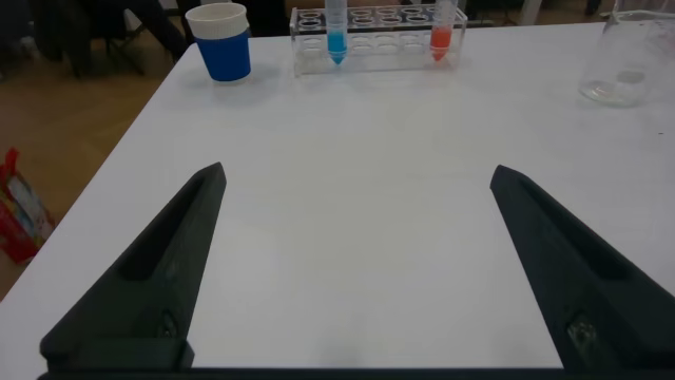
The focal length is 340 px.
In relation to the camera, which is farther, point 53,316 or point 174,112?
point 174,112

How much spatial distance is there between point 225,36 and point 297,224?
0.280m

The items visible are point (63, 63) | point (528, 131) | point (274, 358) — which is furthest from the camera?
point (63, 63)

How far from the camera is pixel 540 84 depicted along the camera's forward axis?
457 mm

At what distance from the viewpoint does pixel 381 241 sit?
27.2 cm

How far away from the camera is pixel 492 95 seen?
439mm

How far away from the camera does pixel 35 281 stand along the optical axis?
0.833 ft

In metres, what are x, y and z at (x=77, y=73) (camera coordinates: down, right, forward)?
(-0.720, -1.582, 2.101)

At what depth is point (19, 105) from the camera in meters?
1.872

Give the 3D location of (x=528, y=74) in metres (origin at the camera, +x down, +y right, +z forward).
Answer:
(-0.163, 0.282, 0.482)

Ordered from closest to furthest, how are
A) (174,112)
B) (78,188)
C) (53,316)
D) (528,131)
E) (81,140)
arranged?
1. (53,316)
2. (528,131)
3. (174,112)
4. (78,188)
5. (81,140)

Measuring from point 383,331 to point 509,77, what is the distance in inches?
16.43

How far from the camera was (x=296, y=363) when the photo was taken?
0.207 meters

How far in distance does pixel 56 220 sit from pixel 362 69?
133.6 centimetres

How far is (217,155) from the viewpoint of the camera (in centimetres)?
36.0

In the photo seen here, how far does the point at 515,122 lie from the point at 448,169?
0.127 metres

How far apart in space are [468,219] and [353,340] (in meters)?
0.143

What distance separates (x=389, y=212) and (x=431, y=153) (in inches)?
3.86

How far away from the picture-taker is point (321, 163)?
346 mm

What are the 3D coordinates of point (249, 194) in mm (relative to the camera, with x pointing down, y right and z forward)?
(5, -76, 316)

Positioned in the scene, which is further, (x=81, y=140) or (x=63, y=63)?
(x=63, y=63)

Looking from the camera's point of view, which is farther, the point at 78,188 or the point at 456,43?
the point at 78,188

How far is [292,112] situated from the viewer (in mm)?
419
